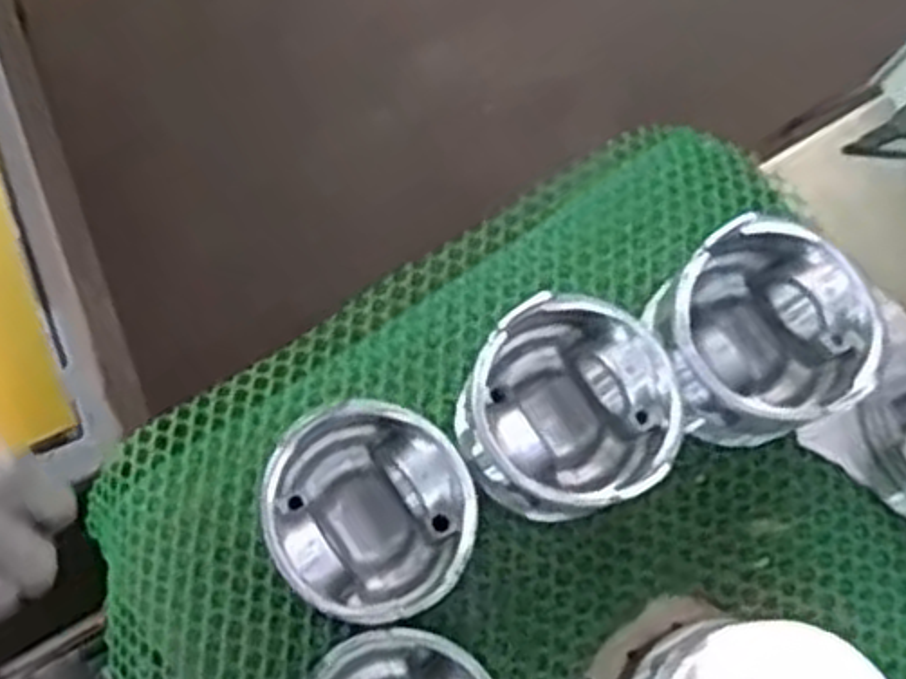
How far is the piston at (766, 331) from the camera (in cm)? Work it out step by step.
Edges: (675, 375), (878, 300)
Actual size ≈ 10.1 cm
Size in the image = √((878 − 675)² + (375 − 300)²) = 216 px
Focal length ≈ 1200 px
Distance = focal length × actual size ÷ size in the image = 1200 × 10.1 ÷ 216 = 56.1 cm
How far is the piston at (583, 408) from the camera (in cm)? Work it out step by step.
Edges: (551, 293), (552, 524)
Actual size ≈ 10.5 cm
Size in the image = √((552 − 551)² + (524 − 293)²) = 231 px
Distance = focal length × actual size ÷ size in the image = 1200 × 10.5 ÷ 231 = 54.5 cm
